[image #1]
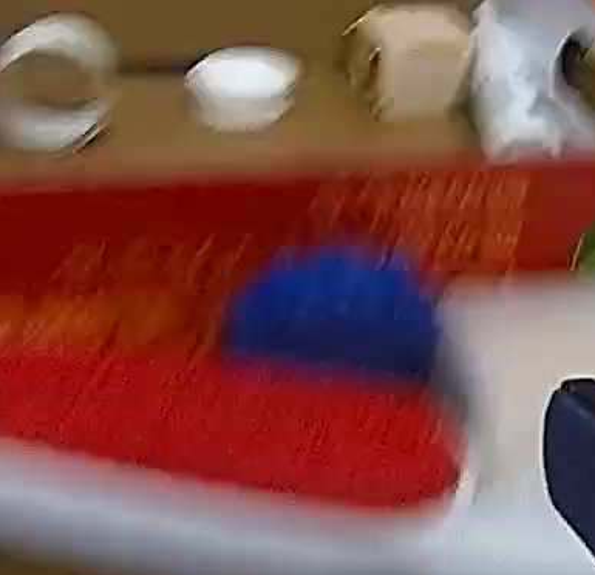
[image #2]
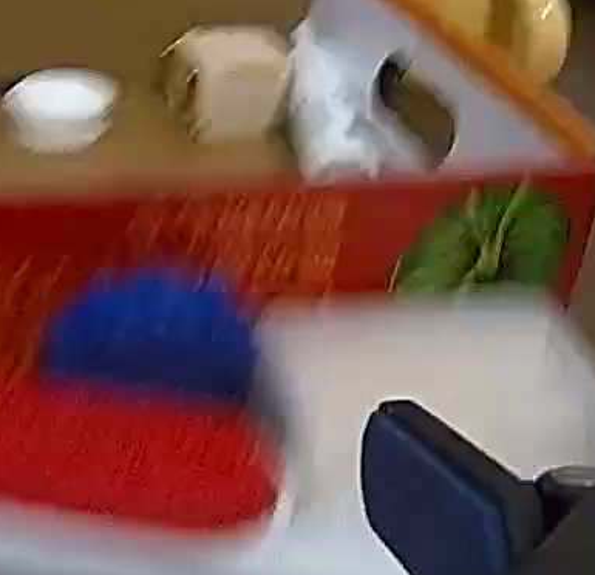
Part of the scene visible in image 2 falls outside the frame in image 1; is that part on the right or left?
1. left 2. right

2. right

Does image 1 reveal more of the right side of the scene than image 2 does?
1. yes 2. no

2. no

